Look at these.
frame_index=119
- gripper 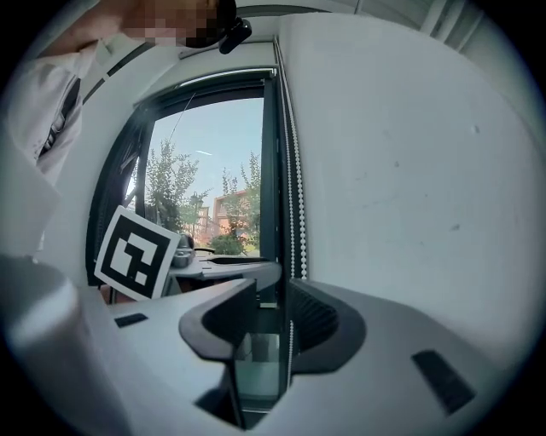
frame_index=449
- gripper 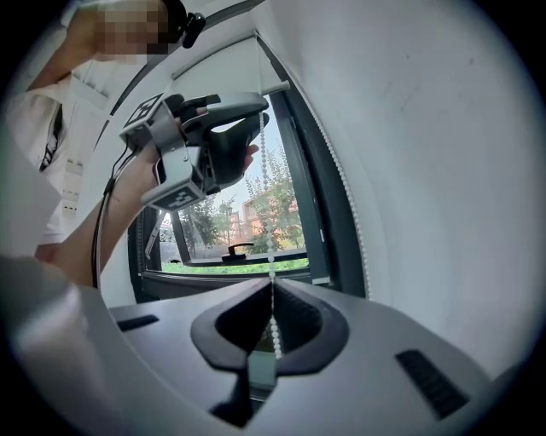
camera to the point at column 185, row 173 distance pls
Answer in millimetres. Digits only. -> 107
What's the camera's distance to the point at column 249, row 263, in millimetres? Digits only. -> 512
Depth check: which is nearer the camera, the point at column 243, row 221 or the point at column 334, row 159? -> point at column 334, row 159
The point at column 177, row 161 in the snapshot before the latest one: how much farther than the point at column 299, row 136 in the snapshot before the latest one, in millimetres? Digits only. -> 229
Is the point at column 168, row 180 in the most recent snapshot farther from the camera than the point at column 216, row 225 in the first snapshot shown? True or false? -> False
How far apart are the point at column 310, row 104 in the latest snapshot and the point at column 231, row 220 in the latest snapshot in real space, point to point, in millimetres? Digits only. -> 479
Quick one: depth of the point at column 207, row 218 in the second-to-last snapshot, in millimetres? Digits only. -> 480
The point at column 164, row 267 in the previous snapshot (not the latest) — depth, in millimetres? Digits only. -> 76
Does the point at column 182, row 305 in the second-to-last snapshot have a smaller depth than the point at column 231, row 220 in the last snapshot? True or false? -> True
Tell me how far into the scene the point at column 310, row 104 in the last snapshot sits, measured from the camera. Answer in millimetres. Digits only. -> 225
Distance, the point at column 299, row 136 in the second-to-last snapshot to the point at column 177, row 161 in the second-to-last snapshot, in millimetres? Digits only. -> 542
